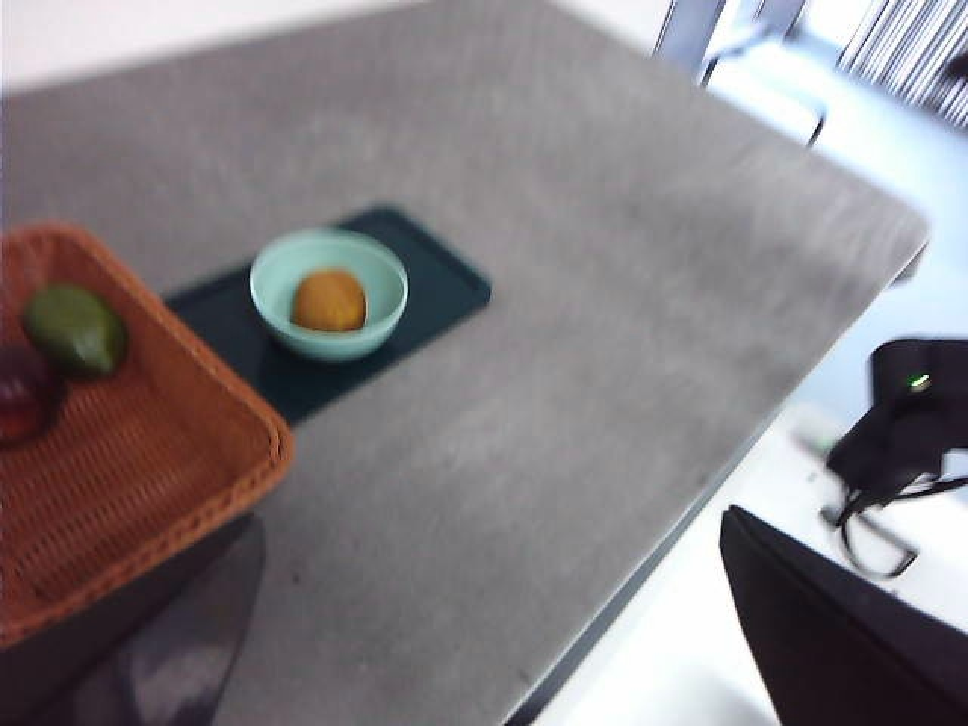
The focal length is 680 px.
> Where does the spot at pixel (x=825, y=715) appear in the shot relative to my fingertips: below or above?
below
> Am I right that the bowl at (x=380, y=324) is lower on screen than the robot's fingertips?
no
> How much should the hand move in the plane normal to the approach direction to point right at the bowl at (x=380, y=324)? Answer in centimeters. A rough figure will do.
left: 9; down: 9
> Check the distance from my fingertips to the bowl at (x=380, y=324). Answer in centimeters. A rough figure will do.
43
